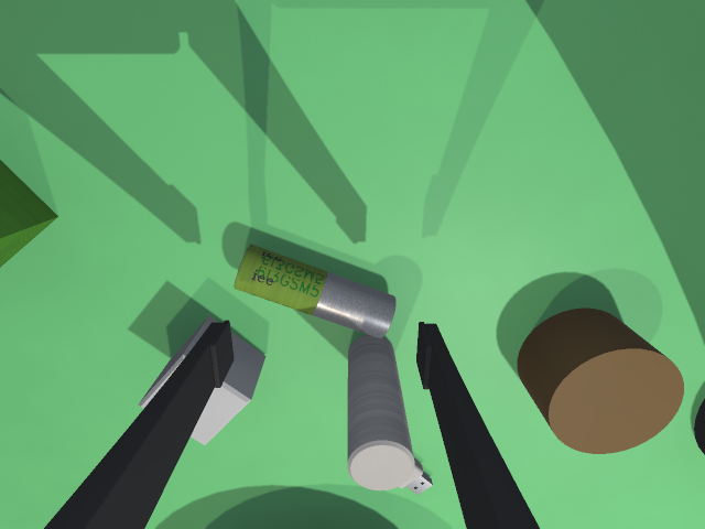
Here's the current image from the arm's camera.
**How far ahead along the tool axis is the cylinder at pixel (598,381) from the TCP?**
0.016 m.

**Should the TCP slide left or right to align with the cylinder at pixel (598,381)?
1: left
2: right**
2

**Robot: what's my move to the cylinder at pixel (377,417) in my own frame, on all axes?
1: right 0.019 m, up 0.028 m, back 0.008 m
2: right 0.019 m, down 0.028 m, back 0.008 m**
2

